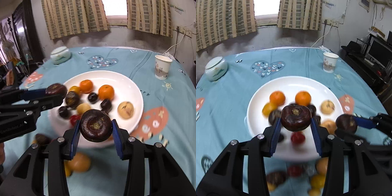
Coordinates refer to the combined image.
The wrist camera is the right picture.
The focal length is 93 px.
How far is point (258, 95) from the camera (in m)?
0.253
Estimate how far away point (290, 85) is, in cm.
30.9
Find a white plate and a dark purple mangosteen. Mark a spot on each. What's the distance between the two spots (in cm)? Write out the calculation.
White plate: pixel (289, 84), depth ≈ 30.9 cm
Dark purple mangosteen: pixel (295, 119), depth ≈ 11.0 cm
Offset in the image plane ≈ 6.8 cm
Depth offset = 30.9 - 11.0 = 19.9 cm
Total distance = √(offset in the image plane² + depth offset²) = √(6.8² + 19.9²) = 21.0 cm
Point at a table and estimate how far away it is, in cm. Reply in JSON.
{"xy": [235, 96], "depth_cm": 27.5}
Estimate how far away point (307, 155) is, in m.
0.163
